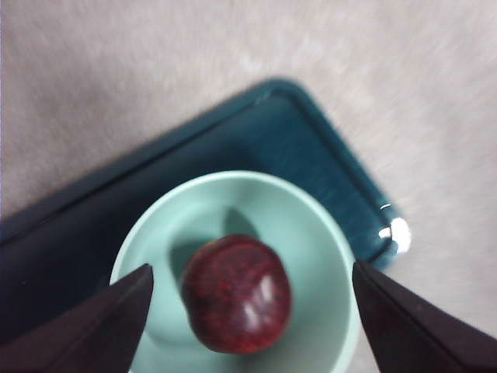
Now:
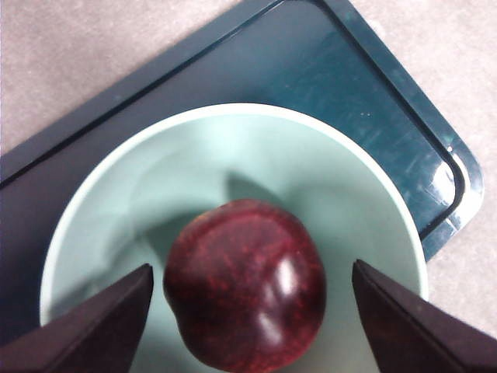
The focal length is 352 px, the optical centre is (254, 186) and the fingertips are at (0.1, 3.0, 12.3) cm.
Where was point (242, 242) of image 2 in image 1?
[240, 260]
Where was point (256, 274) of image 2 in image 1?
[248, 282]
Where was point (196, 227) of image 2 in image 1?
[210, 249]
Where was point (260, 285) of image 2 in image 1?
[251, 290]
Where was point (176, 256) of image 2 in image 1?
[194, 269]
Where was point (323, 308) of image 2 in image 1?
[290, 309]
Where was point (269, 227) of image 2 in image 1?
[259, 252]
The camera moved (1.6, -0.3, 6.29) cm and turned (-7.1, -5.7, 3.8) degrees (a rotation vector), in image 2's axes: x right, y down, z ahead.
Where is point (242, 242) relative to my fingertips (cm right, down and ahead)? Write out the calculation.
Same point in image 1: (240, 260)
Lens distortion: small
Without the rotation = (240, 260) rotated by (7.1, 5.7, -3.8) degrees = (278, 215)
Shift in x = 278 - 242 = 36 px
Pixels from centre = 278 - 254 = 24 px
Depth = (focal length * move right - pixels from centre * move ahead) / shift = (352 * 1.6 - 24 * 6.29) / 36 = (563.2 - 150.96) / 36 = 412.24 / 36 = 11.5 cm
Right of the camera = (x - centre x) * depth / focal length = (242 - 254) * 11.5 / 352 = -0.4 cm
Down from the camera = (y - centre y) * depth / focal length = (242 - 186) * 11.5 / 352 = 1.8 cm
From the fingertips = (right, down, depth) - fingertips = (-0.4, 1.8, 11.5) - (0.1, 3.0, 12.3) = (-0.5, -1.2, -0.8) cm
Between the fingers? maybe
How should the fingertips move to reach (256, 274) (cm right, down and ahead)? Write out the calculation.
Same point in image 1: (248, 282)
Lens distortion: small
Without the rotation = (248, 282) rotated by (7.1, 5.7, -3.8) degrees = (288, 236)
Shift in y = 236 - 274 = -38 px
Pixels from centre = 236 - 186 = 50 px
Depth = (focal length * move down - pixels from centre * move ahead) / shift = (352 * (-0.3) - 50 * 6.29) / (-38) = (-105.6 - 314.5) / (-38) = -420.1 / (-38) = 11.1 cm
Right of the camera = (x - centre x) * depth / focal length = (256 - 254) * 11.1 / 352 = 0.1 cm
Down from the camera = (y - centre y) * depth / focal length = (274 - 186) * 11.1 / 352 = 2.8 cm
From the fingertips = (right, down, depth) - fingertips = (0.1, 2.8, 11.1) - (0.1, 3.0, 12.3) = (0.0, -0.2, -1.2) cm
Between the fingers? yes
